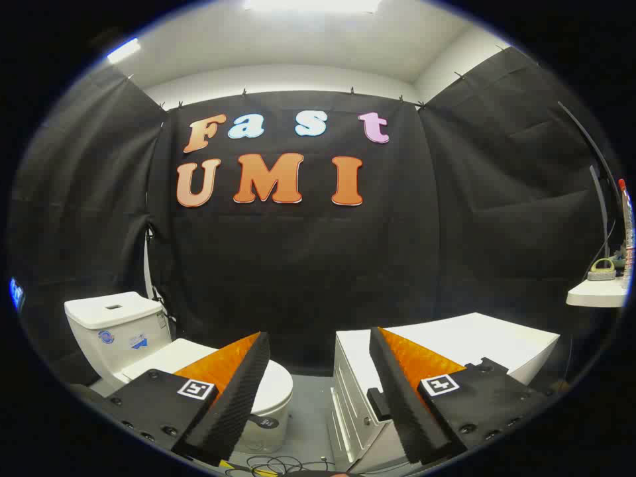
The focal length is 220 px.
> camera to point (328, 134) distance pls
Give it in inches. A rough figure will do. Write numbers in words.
Forty-six inches
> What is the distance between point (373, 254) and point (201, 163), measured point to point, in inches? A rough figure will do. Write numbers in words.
Forty-nine inches
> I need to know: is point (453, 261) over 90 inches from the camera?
No
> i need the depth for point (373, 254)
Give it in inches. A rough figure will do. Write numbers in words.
Forty-five inches
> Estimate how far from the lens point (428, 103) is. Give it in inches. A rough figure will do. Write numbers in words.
Forty-three inches
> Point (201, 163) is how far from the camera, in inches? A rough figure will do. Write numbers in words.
Forty-six inches
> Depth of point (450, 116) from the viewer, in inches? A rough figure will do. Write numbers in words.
Thirty-eight inches
